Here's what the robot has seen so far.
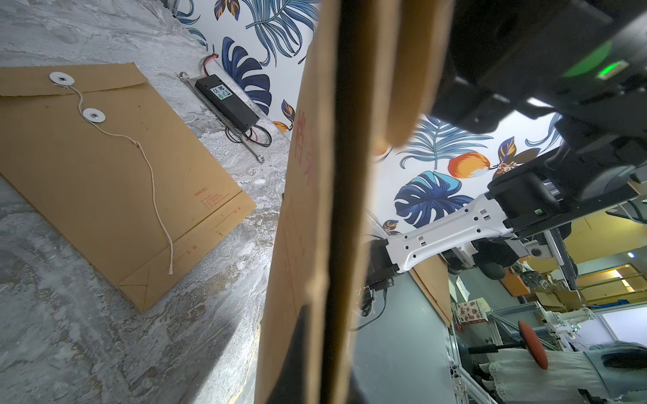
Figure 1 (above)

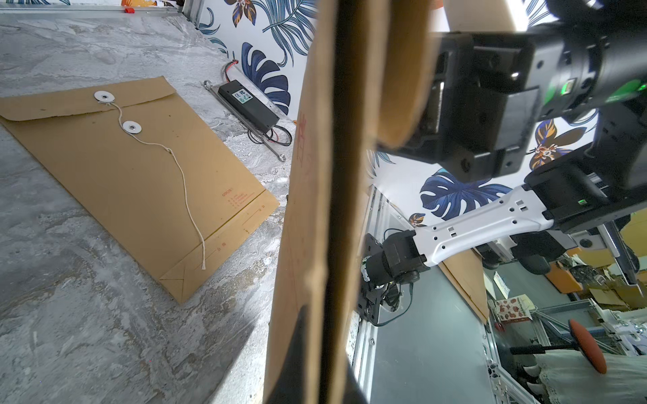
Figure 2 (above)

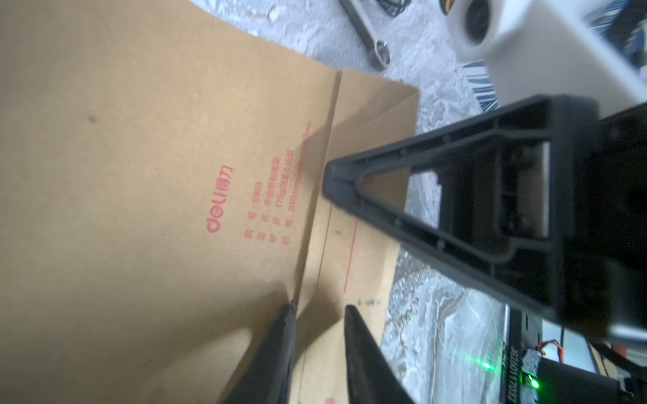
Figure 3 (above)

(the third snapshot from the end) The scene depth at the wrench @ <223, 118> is 52.7 cm.
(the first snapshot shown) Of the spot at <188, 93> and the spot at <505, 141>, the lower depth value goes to the spot at <188, 93>.
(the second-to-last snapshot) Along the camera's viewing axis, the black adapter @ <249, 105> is 54.7 cm out.
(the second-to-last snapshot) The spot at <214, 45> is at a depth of 62.8 cm.
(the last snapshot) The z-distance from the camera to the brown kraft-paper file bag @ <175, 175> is 7.9 cm.
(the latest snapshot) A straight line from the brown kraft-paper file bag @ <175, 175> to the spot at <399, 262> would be 13.1 cm long.
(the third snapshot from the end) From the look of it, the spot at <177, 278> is 31.1 cm from the camera.
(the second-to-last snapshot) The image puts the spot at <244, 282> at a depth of 35.9 cm.
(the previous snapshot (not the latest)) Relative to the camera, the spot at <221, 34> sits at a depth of 67.9 cm.
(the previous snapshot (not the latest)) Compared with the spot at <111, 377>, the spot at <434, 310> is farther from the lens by 39.4 cm.
